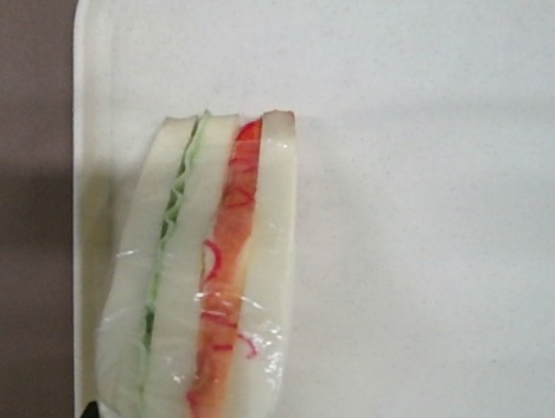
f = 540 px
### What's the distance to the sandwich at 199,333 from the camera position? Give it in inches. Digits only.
5.0

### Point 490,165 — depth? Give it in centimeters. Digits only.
20.7

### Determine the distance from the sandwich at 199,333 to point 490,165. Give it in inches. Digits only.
5.2

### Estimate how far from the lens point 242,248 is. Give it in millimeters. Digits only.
144

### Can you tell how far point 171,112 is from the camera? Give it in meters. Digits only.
0.193

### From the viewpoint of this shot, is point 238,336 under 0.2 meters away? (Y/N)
Y

